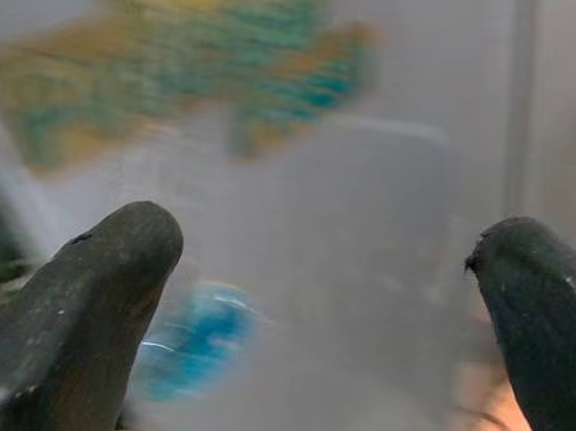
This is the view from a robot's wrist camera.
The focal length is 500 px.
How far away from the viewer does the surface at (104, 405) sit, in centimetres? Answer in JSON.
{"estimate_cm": 7.1}
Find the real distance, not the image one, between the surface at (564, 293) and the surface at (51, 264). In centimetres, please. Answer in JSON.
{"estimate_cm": 7.5}
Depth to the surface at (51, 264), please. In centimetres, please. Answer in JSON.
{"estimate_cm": 7.4}
